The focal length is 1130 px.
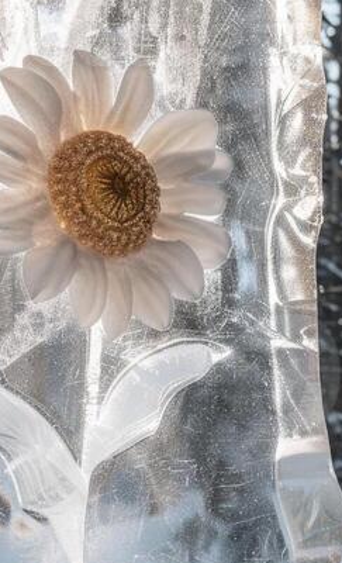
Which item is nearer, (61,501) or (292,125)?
(61,501)

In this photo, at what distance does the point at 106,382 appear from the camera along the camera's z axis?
6.43 feet

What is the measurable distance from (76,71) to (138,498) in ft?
2.42

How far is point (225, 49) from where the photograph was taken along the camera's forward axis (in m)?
2.16

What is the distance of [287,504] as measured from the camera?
2074 millimetres

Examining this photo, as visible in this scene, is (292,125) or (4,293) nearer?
(4,293)

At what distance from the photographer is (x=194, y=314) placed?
206cm

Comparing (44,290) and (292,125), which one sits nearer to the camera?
(44,290)

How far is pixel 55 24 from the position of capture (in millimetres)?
1991

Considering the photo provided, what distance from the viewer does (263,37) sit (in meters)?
2.21

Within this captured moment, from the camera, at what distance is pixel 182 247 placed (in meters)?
2.03

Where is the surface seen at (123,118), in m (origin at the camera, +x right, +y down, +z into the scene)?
(-0.08, -0.28, 1.99)

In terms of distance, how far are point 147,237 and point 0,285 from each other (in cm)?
28

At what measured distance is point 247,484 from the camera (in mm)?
2058

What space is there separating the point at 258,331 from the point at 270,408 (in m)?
0.15

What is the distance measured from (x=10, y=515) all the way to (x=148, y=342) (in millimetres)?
399

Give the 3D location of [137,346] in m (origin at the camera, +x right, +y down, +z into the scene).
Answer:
(-0.06, 0.12, 2.00)

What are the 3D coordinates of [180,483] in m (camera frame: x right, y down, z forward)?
(0.02, 0.36, 2.00)

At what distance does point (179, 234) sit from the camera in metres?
2.04

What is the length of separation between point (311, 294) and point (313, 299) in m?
0.03

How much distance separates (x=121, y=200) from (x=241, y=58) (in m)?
0.40
